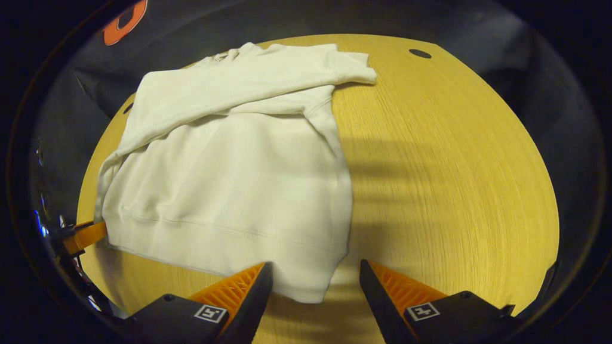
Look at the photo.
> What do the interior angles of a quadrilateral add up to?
The interior angles of a quadrilateral add up to 360 degrees.
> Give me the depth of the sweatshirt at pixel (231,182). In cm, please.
I'd say 17.7 centimeters.
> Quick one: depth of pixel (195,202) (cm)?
I'd say 16.8 centimeters.
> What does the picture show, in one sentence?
It shows a cream sweatshirt laid out on a light wooden table, seen from just behind a gripper with orange and black fingers.
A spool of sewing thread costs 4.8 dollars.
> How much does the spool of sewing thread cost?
4.8 dollars
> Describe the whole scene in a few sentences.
A cream long-sleeved garment lies on a light wood-grain table, with a sleeve folded across its upper part. Black and orange gripper fingers with square black-and-white markers reach in from the bottom of the view. The surroundings are dark, and the wide-angle lens makes the table's edges look curved.
